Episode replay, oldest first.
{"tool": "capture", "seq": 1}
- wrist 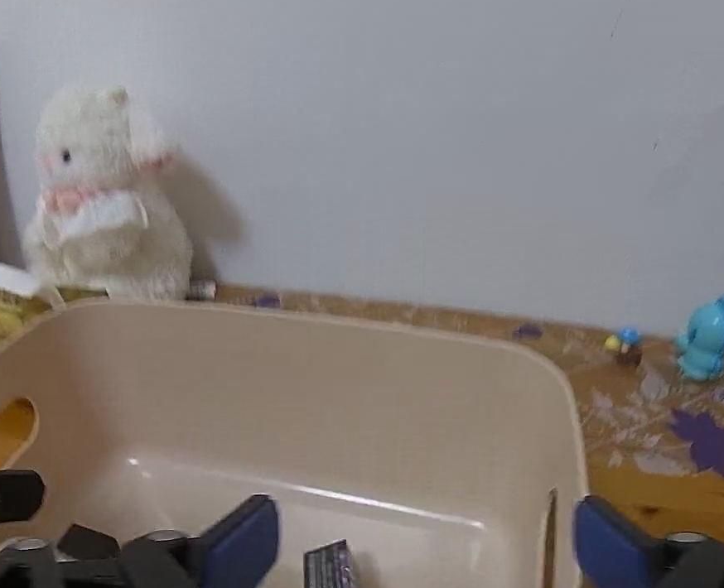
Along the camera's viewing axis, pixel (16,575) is 3 in out.
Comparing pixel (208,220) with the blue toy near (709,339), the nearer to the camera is the blue toy near (709,339).
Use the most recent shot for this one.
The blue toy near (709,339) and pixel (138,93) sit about 23 in from each other.
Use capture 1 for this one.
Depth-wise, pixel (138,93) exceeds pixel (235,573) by 18 in.
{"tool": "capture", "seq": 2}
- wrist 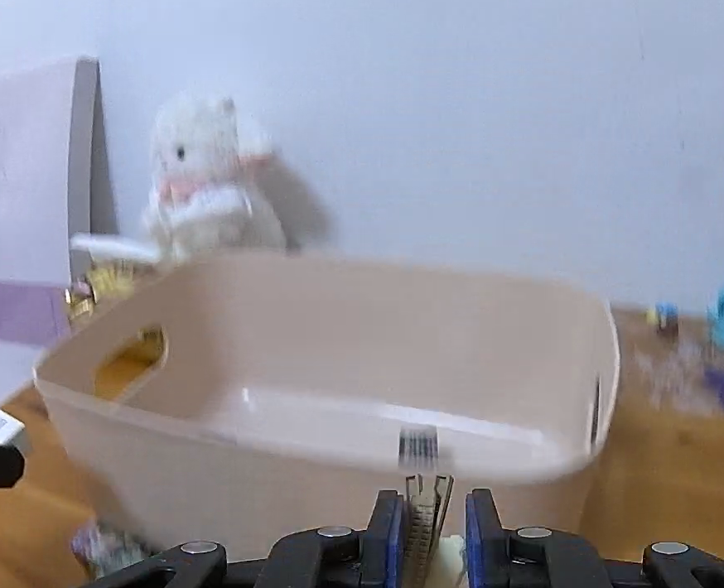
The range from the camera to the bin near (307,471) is 9 in.
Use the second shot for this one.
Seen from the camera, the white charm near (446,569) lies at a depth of 5 in.
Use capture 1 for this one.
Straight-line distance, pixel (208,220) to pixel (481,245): 11 in.
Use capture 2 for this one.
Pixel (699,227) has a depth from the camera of 22 in.
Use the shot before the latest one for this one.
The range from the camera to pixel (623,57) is 18 in.
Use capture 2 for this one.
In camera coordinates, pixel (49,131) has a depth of 29 in.
